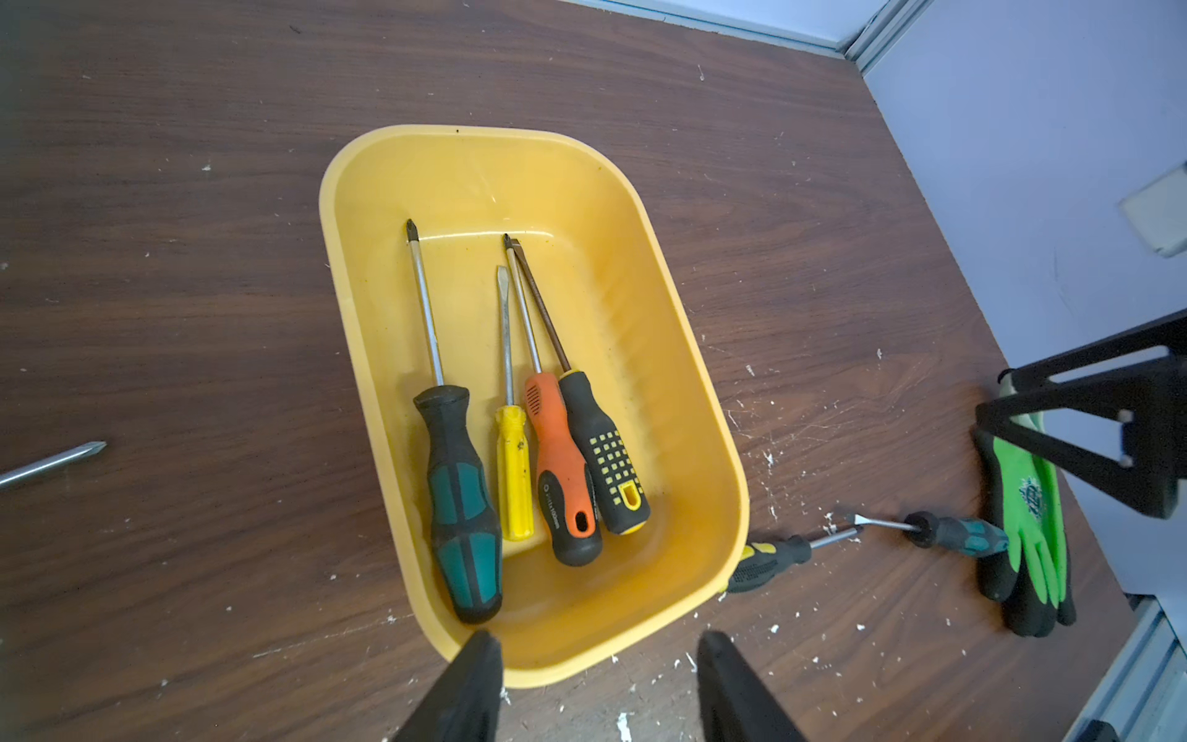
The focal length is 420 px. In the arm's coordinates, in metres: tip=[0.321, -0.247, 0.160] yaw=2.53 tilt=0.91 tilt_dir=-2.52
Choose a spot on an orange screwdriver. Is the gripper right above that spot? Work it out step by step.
Orange screwdriver: pixel (562, 472)
Spot straight below the gripper: (499, 604)
Gap right in the image: about 0.027 m
Gap up in the image: about 0.057 m
Image right, in the arm's axes = (cos(yaw), sin(yaw)) = (cos(2.53), sin(2.53)) = (-0.819, 0.574)
Image up, in the arm's axes = (-sin(yaw), cos(yaw)) = (-0.574, -0.819)
Move = gap right * image right + gap up * image up = 0.027 * (-0.819, 0.574) + 0.057 * (-0.574, -0.819) = (-0.055, -0.031) m
New position = tip + move = (0.321, -0.247) + (-0.055, -0.031) = (0.266, -0.278) m
Distance to move = sqrt((-0.055)^2 + (-0.031)^2) = 0.063 m
Lined up (within 0.02 m)? 0.063 >= 0.02, so no
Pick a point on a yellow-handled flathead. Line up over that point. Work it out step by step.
Yellow-handled flathead: pixel (513, 418)
Spot straight below the gripper: (499, 604)
Gap right in the image: about 0.002 m
Gap up in the image: about 0.086 m
Image right, in the arm's axes = (cos(yaw), sin(yaw)) = (cos(2.53), sin(2.53)) = (-0.819, 0.574)
Image up, in the arm's axes = (-sin(yaw), cos(yaw)) = (-0.574, -0.819)
Move = gap right * image right + gap up * image up = 0.002 * (-0.819, 0.574) + 0.086 * (-0.574, -0.819) = (-0.051, -0.069) m
New position = tip + move = (0.321, -0.247) + (-0.051, -0.069) = (0.270, -0.316) m
Distance to move = sqrt((-0.051)^2 + (-0.069)^2) = 0.086 m
Lined up before the move (within 0.02 m)? 0.086 >= 0.02, so no
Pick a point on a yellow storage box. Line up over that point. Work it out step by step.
Yellow storage box: pixel (480, 183)
Spot straight below the gripper: (499, 604)
Gap right in the image: about -0.030 m
Gap up in the image: about 0.217 m
Image right, in the arm's axes = (cos(yaw), sin(yaw)) = (cos(2.53), sin(2.53)) = (-0.819, 0.574)
Image up, in the arm's axes = (-sin(yaw), cos(yaw)) = (-0.574, -0.819)
Move = gap right * image right + gap up * image up = -0.030 * (-0.819, 0.574) + 0.217 * (-0.574, -0.819) = (-0.100, -0.195) m
New position = tip + move = (0.321, -0.247) + (-0.100, -0.195) = (0.221, -0.442) m
Distance to move = sqrt((-0.100)^2 + (-0.195)^2) = 0.219 m
Lined up before the move (within 0.02 m)? 0.219 >= 0.02, so no
